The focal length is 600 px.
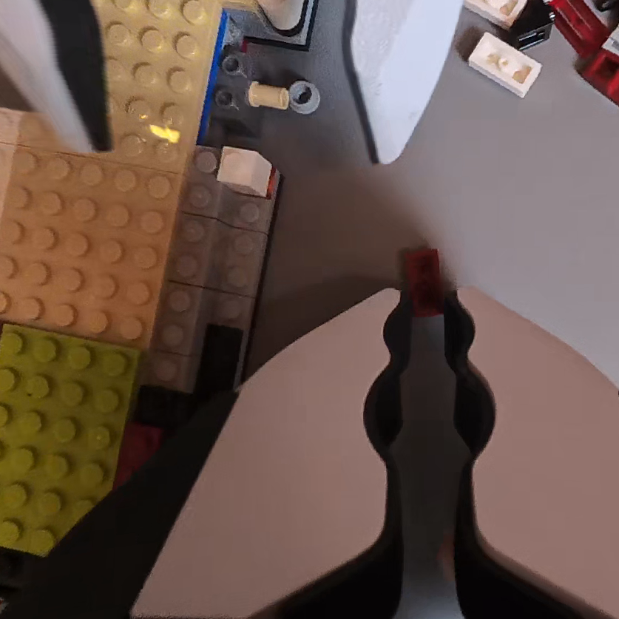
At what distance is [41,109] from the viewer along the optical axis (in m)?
0.119

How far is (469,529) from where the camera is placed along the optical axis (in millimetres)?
69

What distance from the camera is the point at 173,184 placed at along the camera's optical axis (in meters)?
0.144

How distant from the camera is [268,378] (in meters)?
0.102

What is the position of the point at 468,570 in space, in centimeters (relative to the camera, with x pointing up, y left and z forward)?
(-3.2, -2.0, 6.9)

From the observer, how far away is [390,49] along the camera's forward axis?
0.096 meters

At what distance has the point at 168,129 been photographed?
14.5cm

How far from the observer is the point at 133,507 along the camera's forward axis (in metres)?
0.081

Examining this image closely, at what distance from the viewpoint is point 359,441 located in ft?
0.280

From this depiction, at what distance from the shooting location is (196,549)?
7.4 cm
